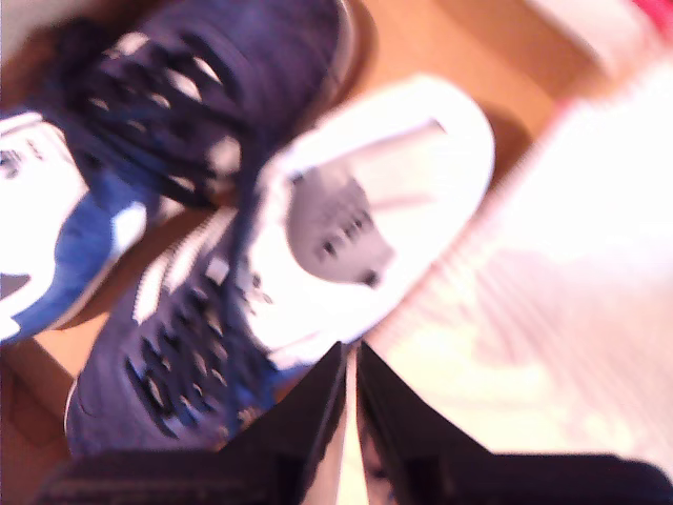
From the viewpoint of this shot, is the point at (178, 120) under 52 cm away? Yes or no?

Yes

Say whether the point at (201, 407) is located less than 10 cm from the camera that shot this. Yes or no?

No

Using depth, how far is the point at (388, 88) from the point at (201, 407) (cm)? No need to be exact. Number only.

19

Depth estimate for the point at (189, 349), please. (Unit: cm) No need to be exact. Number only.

22

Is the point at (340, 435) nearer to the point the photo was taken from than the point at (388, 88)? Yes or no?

Yes

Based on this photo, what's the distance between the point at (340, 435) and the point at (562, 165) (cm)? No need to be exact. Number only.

22

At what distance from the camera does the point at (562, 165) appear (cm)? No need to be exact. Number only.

26

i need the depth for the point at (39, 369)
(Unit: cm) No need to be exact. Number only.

29

